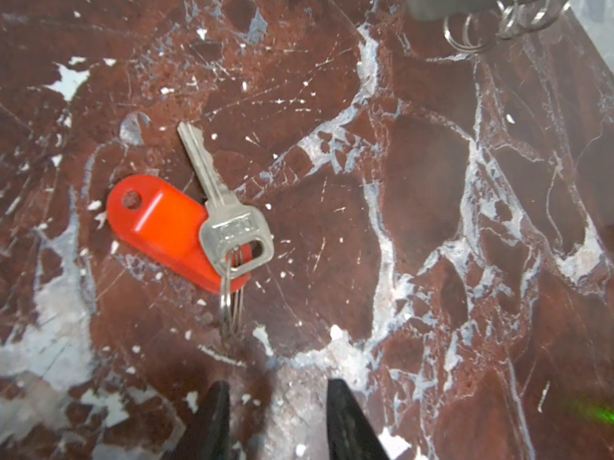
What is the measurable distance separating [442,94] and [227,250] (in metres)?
0.16

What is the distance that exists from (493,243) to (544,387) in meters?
0.07

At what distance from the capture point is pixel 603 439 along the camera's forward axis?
201 millimetres

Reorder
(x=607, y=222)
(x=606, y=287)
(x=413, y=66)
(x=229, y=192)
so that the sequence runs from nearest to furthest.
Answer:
(x=229, y=192), (x=413, y=66), (x=606, y=287), (x=607, y=222)

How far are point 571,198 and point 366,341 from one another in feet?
0.65

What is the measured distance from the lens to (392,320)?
146 millimetres

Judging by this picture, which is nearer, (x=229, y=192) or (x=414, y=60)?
(x=229, y=192)

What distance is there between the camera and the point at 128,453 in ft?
0.30

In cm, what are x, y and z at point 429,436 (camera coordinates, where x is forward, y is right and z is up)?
(14.3, 4.7, -7.5)

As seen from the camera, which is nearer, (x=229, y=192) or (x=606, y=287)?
(x=229, y=192)

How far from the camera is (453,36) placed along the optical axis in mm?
217

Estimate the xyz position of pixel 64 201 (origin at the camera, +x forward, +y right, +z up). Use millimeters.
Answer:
(93, -71, 8)

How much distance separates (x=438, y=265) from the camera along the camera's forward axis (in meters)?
0.17

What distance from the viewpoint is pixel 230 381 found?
0.354 ft

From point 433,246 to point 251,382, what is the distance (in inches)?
4.04

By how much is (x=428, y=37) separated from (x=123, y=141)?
18.3cm

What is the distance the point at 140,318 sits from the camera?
0.322 ft

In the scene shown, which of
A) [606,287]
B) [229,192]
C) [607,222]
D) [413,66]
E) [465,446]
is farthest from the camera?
[607,222]

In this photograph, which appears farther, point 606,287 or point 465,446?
point 606,287

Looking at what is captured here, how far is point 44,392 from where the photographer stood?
0.08 m

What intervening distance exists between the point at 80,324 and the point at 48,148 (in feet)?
0.16

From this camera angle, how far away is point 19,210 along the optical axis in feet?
0.29

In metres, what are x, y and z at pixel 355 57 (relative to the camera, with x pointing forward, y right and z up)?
(0.168, 0.024, 0.081)
